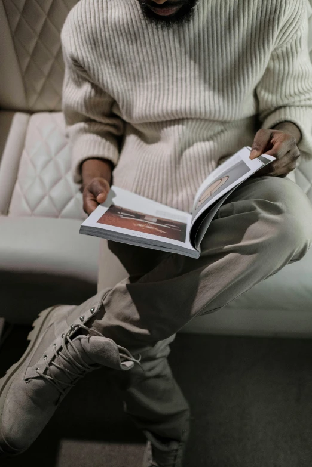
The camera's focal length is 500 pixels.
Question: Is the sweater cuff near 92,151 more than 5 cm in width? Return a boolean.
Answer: True

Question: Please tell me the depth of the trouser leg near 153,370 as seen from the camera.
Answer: 94.9 cm

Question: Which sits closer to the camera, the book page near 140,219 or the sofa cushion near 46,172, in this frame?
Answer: The book page

